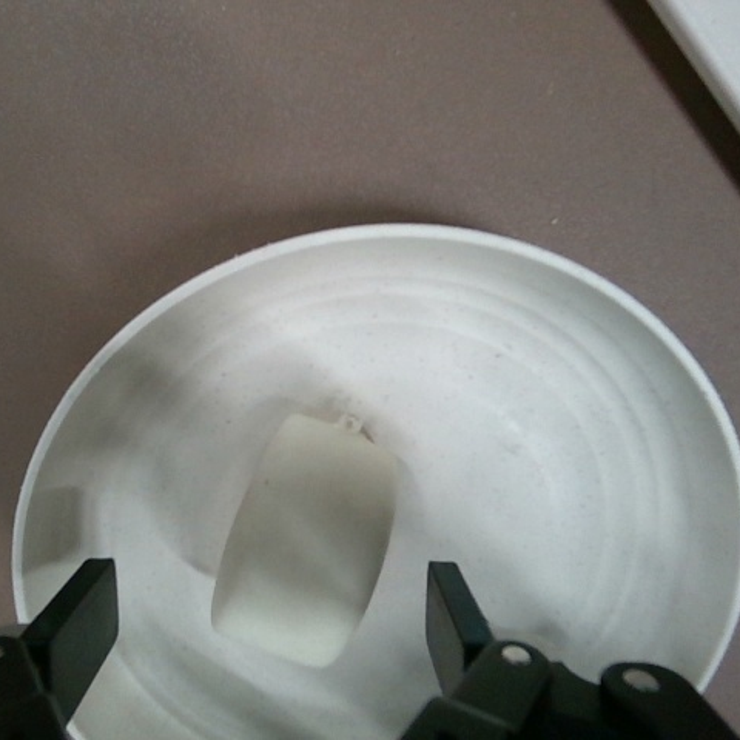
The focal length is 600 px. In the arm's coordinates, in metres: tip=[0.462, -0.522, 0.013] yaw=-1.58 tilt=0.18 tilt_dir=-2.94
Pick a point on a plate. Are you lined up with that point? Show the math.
Plate: pixel (561, 440)
Where the gripper would land: (271, 602)
Offset right in the picture ≈ 0.086 m
Offset up in the picture ≈ 0.039 m
Picture right, in the arm's axes = (cos(yaw), sin(yaw)) = (cos(-1.58), sin(-1.58)) = (-0.009, -1.000)
Picture up, in the arm's axes = (-sin(yaw), cos(yaw)) = (1.000, -0.009)
Move = offset right × picture right + offset up × picture up = 0.086 × (-0.009, -1.000) + 0.039 × (1.000, -0.009) = (0.038, -0.086) m
Goal = tip + move = (0.462, -0.522) + (0.038, -0.086) = (0.500, -0.608) m
Length of the move = √(0.038² + (-0.086)²) = 0.094 m
Lined up (within 0.02 m)? 0.094 ≥ 0.02, so no
